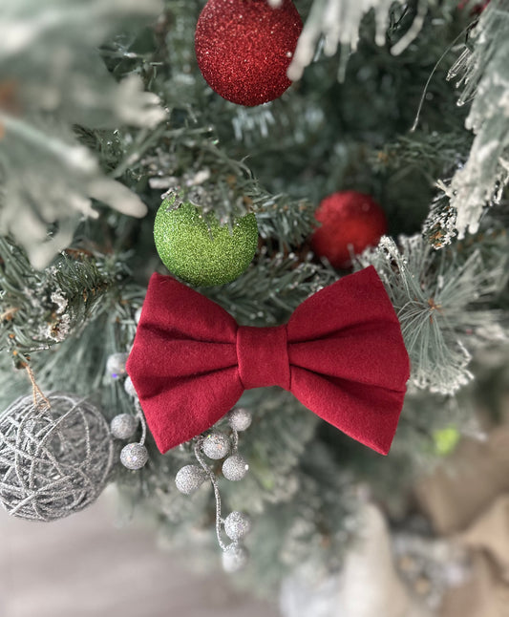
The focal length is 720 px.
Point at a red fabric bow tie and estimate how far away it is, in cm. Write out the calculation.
Pixel: (287, 356)
Edge pixels: (127, 362), (408, 358)
Size in the image = √((408 - 127)² + (362 - 358)²) = 281 px
True size ≈ 13.9 cm
Depth = focal length × true size / size in the image = 720 × 13.9 / 281 = 35.6 cm
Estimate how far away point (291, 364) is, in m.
0.36
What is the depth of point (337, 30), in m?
0.28
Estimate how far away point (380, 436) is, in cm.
35.7
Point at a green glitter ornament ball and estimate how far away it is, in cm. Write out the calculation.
Pixel: (203, 244)
Edge pixels: (154, 229), (252, 258)
Size in the image = √((252 - 154)² + (258 - 229)²) = 102 px
True size ≈ 5.0 cm
Depth = focal length × true size / size in the image = 720 × 5.0 / 102 = 35.3 cm
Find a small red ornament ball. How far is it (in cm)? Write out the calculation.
Pixel: (347, 226)
Edge pixels: (318, 255), (373, 200)
Size in the image = √((373 - 318)² + (255 - 200)²) = 78 px
True size ≈ 4.6 cm
Depth = focal length × true size / size in the image = 720 × 4.6 / 78 = 42.5 cm
